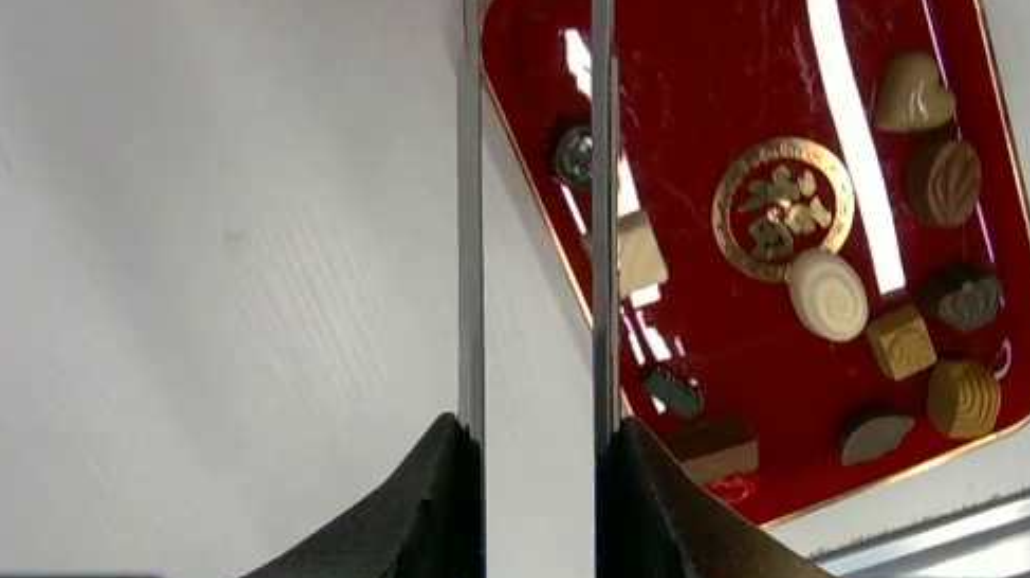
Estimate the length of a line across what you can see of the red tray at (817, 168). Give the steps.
Real span ≈ 13.3 cm
Opposite edges: (642, 209), (1007, 124)
Apparent span = √((1007 - 642)² + (209 - 124)²) = 375 px
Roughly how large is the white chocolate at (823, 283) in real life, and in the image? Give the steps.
Real span ≈ 3.7 cm
Opposite edges: (813, 251), (843, 341)
Apparent span = √((843 - 813)² + (341 - 251)²) = 95 px
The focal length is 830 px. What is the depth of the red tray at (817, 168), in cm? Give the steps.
Depth = focal length · real span / apparent span = 830 · 13.3 / 375 = 29.4 cm
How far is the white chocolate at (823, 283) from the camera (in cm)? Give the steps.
Depth = focal length · real span / apparent span = 830 · 3.7 / 95 = 32.3 cm
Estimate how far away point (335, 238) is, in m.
0.316
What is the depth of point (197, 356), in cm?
32.9
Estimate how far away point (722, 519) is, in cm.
9.6
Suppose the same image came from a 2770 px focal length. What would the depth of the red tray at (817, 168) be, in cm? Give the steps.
Depth = focal length · real span / apparent span = 2770 · 13.3 / 375 = 98.2 cm
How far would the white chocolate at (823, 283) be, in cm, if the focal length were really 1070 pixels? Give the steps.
Depth = focal length · real span / apparent span = 1070 · 3.7 / 95 = 41.7 cm
